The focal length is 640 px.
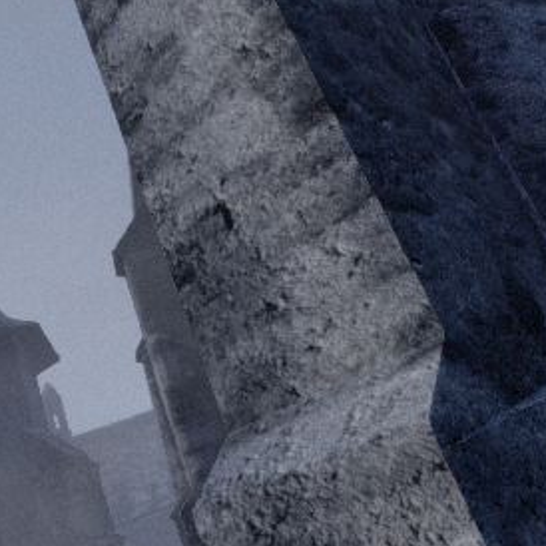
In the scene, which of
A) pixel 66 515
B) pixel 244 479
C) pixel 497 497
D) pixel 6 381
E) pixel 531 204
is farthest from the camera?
pixel 6 381

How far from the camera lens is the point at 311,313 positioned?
139cm

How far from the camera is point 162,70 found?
1.67m

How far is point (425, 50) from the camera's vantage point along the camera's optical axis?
2.25 meters

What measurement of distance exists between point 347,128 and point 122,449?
4358 cm

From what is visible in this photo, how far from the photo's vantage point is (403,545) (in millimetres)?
1059

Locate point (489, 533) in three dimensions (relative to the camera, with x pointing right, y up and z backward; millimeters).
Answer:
(315, -375, -991)

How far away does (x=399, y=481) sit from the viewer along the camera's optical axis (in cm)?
105

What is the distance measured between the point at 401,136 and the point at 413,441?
816mm

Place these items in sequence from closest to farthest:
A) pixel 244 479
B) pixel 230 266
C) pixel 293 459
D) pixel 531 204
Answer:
pixel 293 459
pixel 244 479
pixel 230 266
pixel 531 204

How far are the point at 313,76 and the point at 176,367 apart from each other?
16.7 ft

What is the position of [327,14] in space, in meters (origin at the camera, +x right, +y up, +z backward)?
(0.14, 0.69, -1.64)

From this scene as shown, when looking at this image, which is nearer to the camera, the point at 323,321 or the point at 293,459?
the point at 293,459

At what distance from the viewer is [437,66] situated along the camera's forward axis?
7.47 ft

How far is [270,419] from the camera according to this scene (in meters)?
1.44

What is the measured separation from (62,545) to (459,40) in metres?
13.7

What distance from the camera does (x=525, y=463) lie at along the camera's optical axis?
1181 millimetres

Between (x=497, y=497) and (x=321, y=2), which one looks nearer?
(x=497, y=497)

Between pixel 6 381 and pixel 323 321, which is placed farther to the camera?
pixel 6 381

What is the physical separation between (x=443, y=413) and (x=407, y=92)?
1055mm

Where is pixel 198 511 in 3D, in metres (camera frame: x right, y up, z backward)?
(-0.16, -0.48, -1.36)

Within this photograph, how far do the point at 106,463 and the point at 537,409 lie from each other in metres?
43.0

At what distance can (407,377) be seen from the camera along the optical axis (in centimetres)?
118
